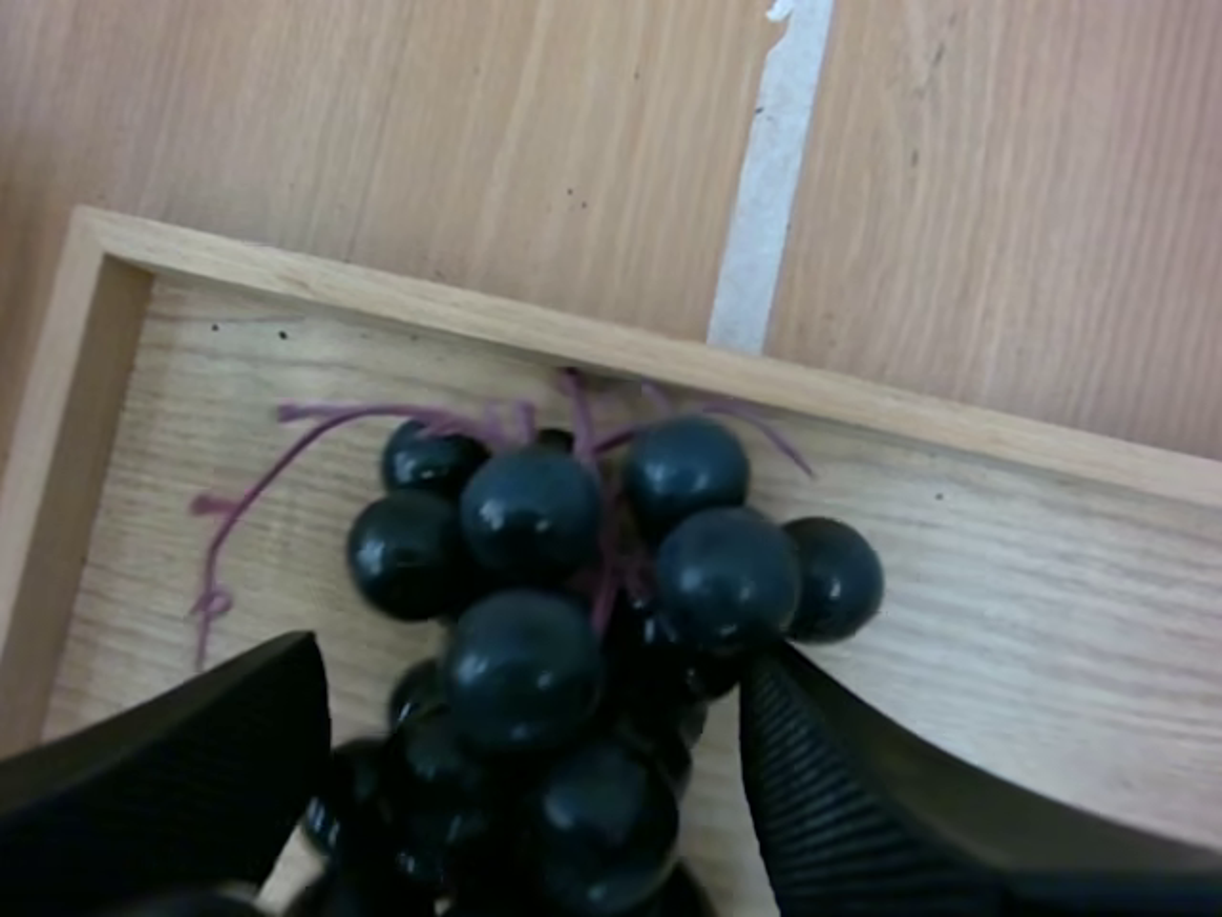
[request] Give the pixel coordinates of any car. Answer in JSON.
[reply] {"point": null}
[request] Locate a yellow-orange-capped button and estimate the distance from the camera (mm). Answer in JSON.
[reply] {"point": null, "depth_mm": null}
